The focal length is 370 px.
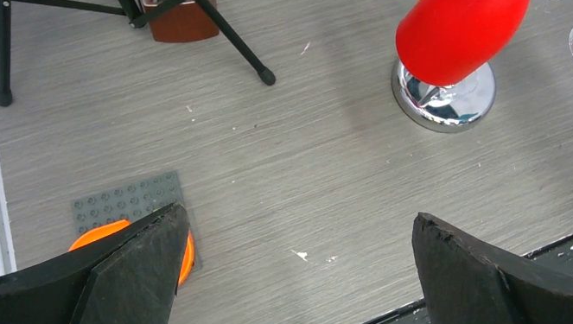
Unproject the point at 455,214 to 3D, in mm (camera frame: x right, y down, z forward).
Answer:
(222, 69, 473)

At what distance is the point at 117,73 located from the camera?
20.98 inches

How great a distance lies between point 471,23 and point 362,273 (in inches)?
11.99

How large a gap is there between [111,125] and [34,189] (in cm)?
12.1

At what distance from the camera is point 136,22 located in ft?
1.697

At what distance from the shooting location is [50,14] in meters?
0.562

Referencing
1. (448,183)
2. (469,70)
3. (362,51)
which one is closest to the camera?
(469,70)

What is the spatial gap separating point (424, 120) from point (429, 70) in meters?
0.195

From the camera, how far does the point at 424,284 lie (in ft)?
0.421

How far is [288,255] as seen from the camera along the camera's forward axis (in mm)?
458

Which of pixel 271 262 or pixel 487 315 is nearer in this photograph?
pixel 487 315

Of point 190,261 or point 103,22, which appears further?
point 103,22

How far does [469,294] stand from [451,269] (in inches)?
0.48

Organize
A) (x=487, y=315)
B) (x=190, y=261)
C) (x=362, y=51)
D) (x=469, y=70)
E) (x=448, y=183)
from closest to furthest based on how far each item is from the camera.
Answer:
(x=487, y=315)
(x=469, y=70)
(x=190, y=261)
(x=448, y=183)
(x=362, y=51)

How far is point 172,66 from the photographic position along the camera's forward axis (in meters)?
0.537

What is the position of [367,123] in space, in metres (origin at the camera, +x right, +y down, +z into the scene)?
(0.113, -0.054, 0.512)

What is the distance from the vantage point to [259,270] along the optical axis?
45.3 centimetres

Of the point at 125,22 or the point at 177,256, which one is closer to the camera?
the point at 177,256

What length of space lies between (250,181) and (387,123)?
20.4 centimetres

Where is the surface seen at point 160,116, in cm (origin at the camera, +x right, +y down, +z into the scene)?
(-16.8, -6.1, 51.3)

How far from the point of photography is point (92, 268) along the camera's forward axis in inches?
3.35

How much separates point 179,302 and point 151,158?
185 millimetres

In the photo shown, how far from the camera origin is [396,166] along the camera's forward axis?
493 mm
